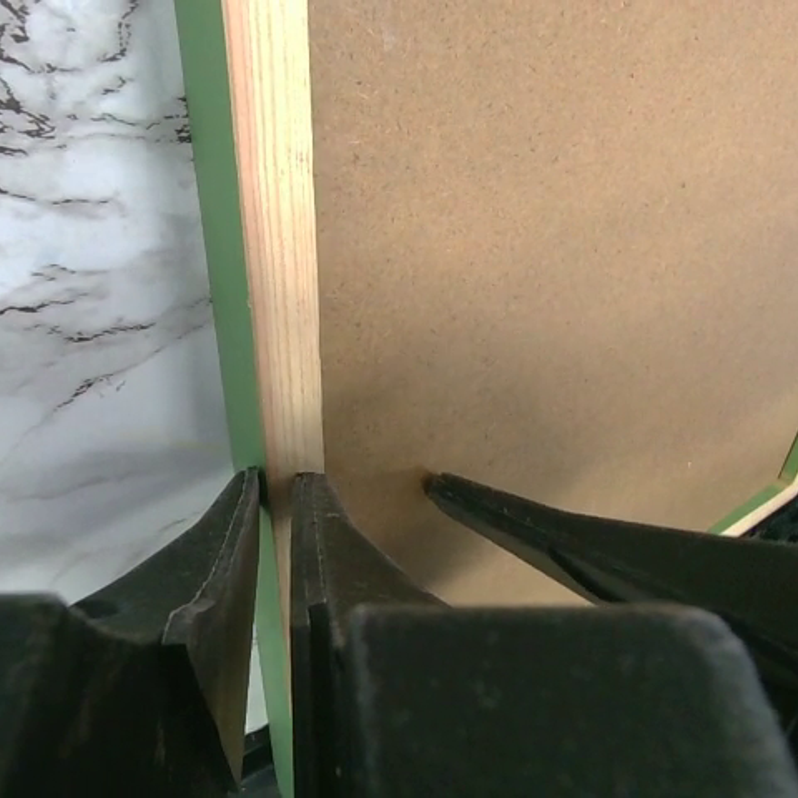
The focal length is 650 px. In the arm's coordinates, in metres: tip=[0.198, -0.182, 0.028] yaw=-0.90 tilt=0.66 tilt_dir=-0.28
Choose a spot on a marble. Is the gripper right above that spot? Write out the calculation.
Marble: pixel (0, 414)
Spot straight below the gripper: (248, 454)
Error right in the picture ≈ -0.052 m
Error up in the picture ≈ 0.026 m
Picture right, in the arm's axes = (cos(yaw), sin(yaw)) = (cos(-0.90), sin(-0.90)) = (0.622, -0.783)
Picture up, in the arm's axes = (-sin(yaw), cos(yaw)) = (0.783, 0.622)
Move = error right × picture right + error up × picture up = -0.052 × (0.622, -0.783) + 0.026 × (0.783, 0.622) = (-0.012, 0.057) m
Goal = tip + move = (0.198, -0.182) + (-0.012, 0.057) = (0.186, -0.125) m
Distance to move = √((-0.012)² + 0.057²) = 0.058 m
Lined up (within 0.02 m)? 0.058 ≥ 0.02, so no
